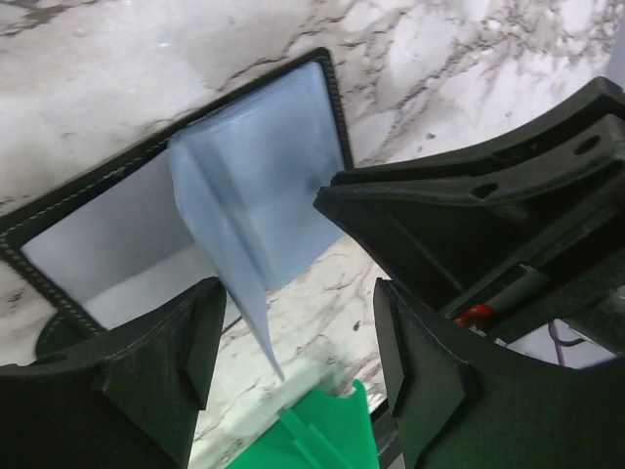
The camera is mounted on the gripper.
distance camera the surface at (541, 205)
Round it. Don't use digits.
thirteen centimetres
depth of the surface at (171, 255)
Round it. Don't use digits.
eighteen centimetres
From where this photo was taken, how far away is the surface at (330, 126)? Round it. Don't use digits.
twenty centimetres
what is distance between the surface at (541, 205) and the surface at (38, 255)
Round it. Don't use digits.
eighteen centimetres
